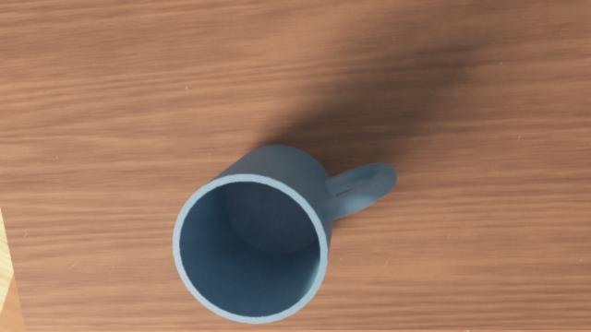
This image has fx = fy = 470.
| distance between pixel (69,268) and the mug at pixel (267,231) | 13.7 cm |
| more distant of pixel (555,1) / pixel (88,100) | pixel (88,100) |
| pixel (402,16) distance from pixel (159,98) | 14.6 cm |
| depth of the mug at pixel (267,231) | 28.0 cm |
| pixel (412,289) depth from viewpoint | 28.0 cm |
| pixel (402,16) z-depth | 25.0 cm |
| estimated depth of pixel (69,268) | 30.8 cm |
| pixel (159,98) distance from lens | 27.7 cm |
